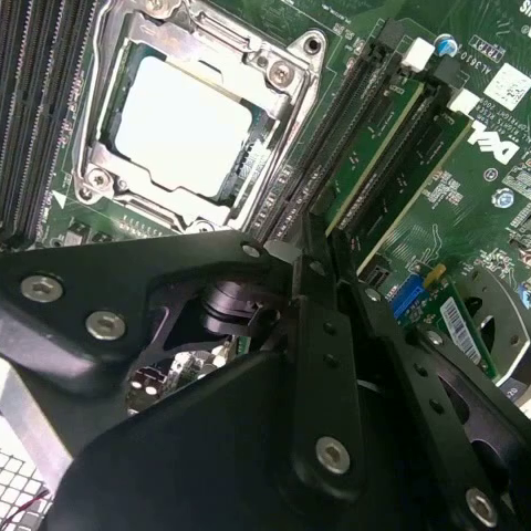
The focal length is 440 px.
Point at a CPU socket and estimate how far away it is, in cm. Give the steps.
Pixel: (197, 105)
Edge pixels: (85, 91), (292, 142)
Span in the image = √((292 - 85)² + (142 - 91)²) = 213 px
Physical span ≈ 7.8 cm
Depth = focal length × physical span / span in the image = 440 × 7.8 / 213 = 16.1 cm
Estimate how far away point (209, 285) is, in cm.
11.1
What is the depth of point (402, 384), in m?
0.090
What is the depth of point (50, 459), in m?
0.066
